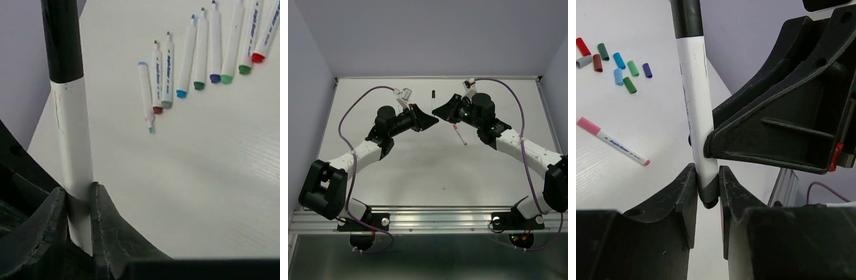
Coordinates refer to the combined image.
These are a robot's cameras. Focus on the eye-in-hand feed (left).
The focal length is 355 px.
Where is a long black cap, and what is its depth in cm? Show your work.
Pixel: (60, 34)
Opposite edges: (45, 36), (78, 33)
Span in the image = √((78 − 45)² + (36 − 33)²) = 33 px
Actual span ≈ 1.2 cm
Depth = focal length × actual span / span in the image = 355 × 1.2 / 33 = 12.9 cm
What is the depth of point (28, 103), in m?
0.724
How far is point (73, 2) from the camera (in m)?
0.118
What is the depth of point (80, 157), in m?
0.136
